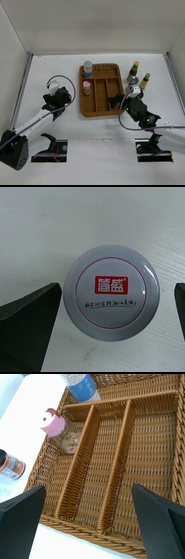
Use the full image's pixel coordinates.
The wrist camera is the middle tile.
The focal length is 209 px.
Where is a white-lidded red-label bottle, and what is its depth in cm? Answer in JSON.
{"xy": [111, 292], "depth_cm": 13.0}
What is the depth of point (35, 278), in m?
0.222
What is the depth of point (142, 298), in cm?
13.2
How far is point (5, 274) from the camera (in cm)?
22.1
